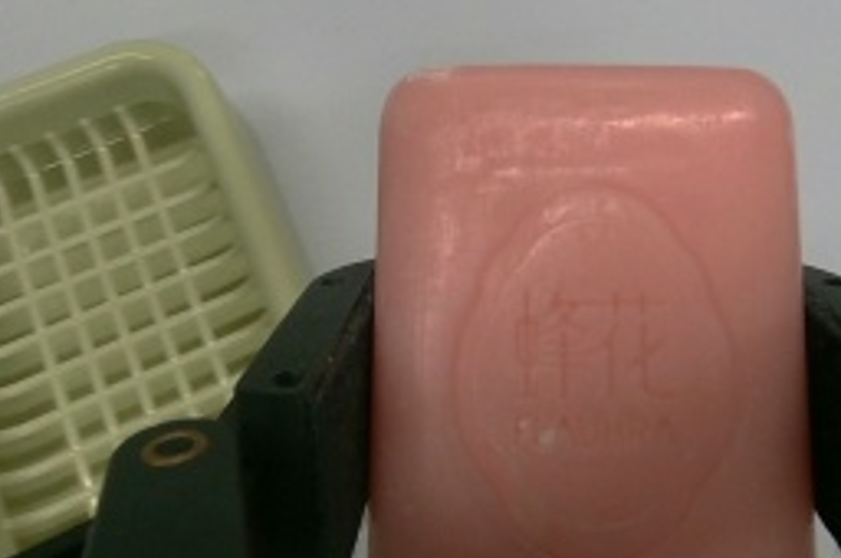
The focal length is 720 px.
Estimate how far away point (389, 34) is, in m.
0.21
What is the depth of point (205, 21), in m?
0.21
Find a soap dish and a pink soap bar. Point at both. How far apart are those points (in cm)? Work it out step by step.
Soap dish: pixel (80, 274), depth ≈ 17.0 cm
Pink soap bar: pixel (592, 503), depth ≈ 7.8 cm
Gap in the image plane ≈ 11.3 cm
Depth gap = 17.0 - 7.8 = 9.2 cm
Straight-line distance = √(gap in the image plane² + depth gap²) = √(11.3² + 9.2²) = 14.6 cm
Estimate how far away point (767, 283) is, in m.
0.08
